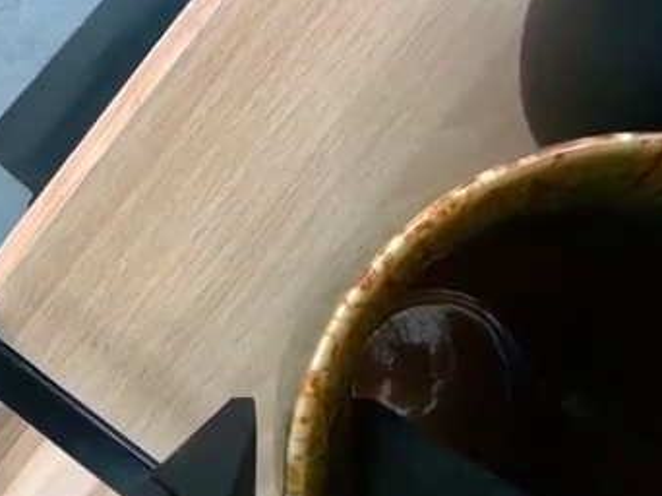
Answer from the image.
With 24 millimeters more along my pointing direction, would I still be short of the tan-brown mug @ (601, 357)? Answer yes or no. yes
Give the horizontal offset in the image from the fingertips to the tan-brown mug @ (601, 357). right: 75 millimeters
